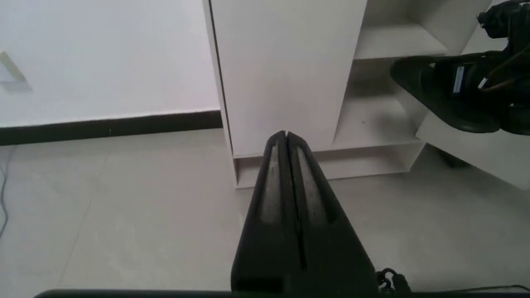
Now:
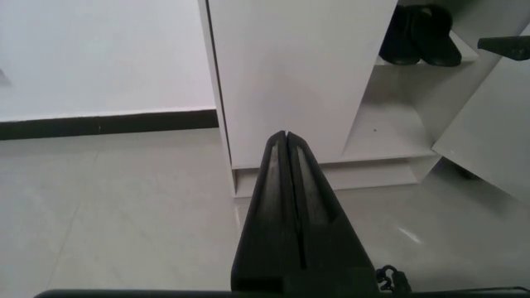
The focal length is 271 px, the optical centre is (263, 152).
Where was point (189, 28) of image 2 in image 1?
[191, 35]
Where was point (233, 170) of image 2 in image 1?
[235, 160]
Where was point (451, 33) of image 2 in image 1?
[422, 30]
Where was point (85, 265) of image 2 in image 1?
[100, 252]
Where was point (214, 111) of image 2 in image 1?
[218, 111]
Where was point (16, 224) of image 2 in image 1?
[35, 219]
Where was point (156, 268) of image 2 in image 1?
[165, 253]
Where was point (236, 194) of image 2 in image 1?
[238, 185]
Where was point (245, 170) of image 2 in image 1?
[246, 159]
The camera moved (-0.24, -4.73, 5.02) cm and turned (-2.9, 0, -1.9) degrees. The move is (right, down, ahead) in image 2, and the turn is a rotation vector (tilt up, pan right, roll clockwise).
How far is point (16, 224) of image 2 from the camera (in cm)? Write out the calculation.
In image 1: (35, 219)
Lens distortion: small
Corrected for the turn = (35, 219) rotated by (2.9, 0, 1.9) degrees = (36, 197)
Parallax in y = 197 - 224 = -27 px
Pixels from centre = 197 - 152 = 45 px
Depth = (focal length * move down - pixels from centre * move ahead) / parallax = (271 * (-4.73) - 45 * 5.02) / (-27) = (-1281.83 - 225.9) / (-27) = -1507.73 / (-27) = 55.8 cm
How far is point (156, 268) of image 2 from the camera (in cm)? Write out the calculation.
In image 1: (165, 253)
Lens distortion: small
Corrected for the turn = (165, 253) rotated by (2.9, 0, 1.9) degrees = (164, 234)
Parallax in y = 234 - 268 = -34 px
Pixels from centre = 234 - 152 = 82 px
Depth = (focal length * move down - pixels from centre * move ahead) / parallax = (271 * (-4.73) - 82 * 5.02) / (-34) = (-1281.83 - 411.64) / (-34) = -1693.47 / (-34) = 49.8 cm
